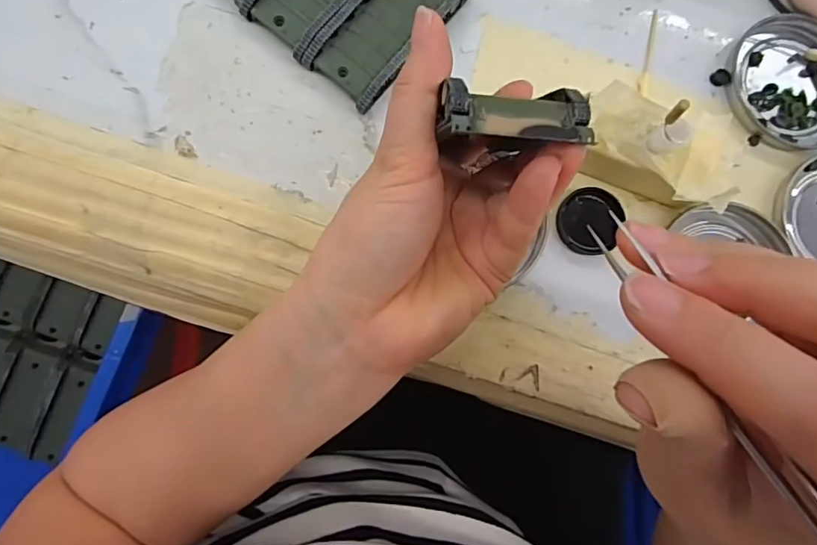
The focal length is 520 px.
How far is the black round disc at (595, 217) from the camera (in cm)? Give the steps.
Edge pixels: (591, 186), (591, 256)
Physical size ≈ 3.8 cm
Size in the image = 256 − 186 = 70 px
Distance = focal length × physical size ÷ size in the image = 520 × 3.8 ÷ 70 = 28.2 cm
